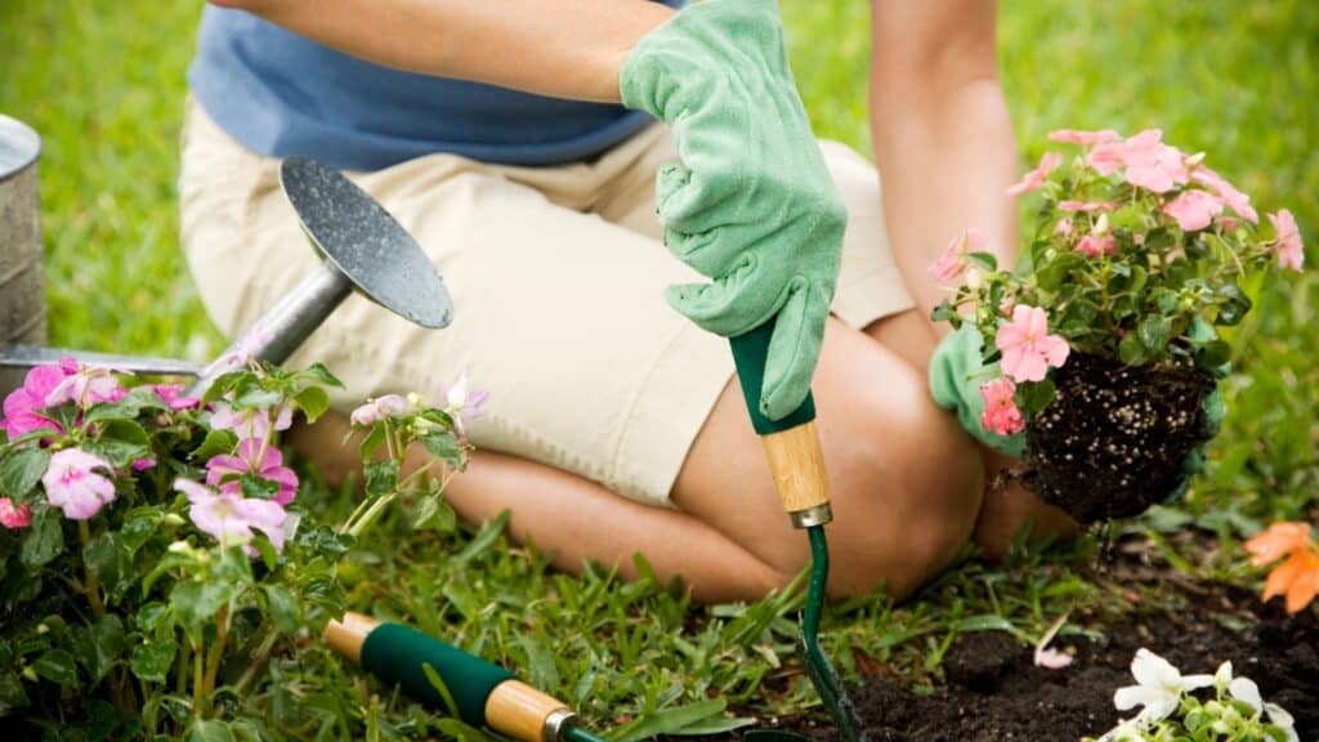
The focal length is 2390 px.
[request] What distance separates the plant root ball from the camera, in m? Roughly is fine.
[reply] About 1.3 metres
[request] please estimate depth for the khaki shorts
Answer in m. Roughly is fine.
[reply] About 1.4 metres
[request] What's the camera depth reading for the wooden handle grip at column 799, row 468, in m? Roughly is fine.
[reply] About 1.2 metres
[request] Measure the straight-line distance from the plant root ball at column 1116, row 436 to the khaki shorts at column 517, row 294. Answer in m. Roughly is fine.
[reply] About 0.4 metres
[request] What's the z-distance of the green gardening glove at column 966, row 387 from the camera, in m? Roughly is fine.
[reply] About 1.3 metres
